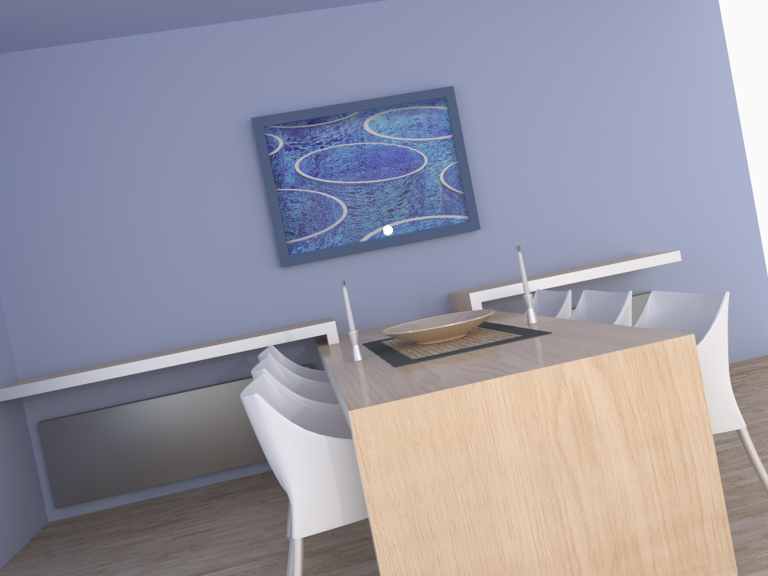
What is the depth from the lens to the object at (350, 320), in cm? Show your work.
Edge pixels: (343, 278), (356, 361)
Actual span parallel to the image plane: about 34.4 cm
Span in pixels = sqrt((356 - 343)^2 + (361 - 278)^2) = 84 px
Focal length: about 670 px
Distance from the camera = focal length * actual span / span in pixels = 670 * 34.4 / 84 = 274.4 cm
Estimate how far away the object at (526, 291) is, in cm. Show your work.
Edge pixels: (520, 245), (533, 324)
Actual span parallel to the image plane: about 33.9 cm
Span in pixels = sqrt((533 - 520)^2 + (324 - 245)^2) = 80 px
Distance from the camera = focal length * actual span / span in pixels = 670 * 33.9 / 80 = 283.9 cm
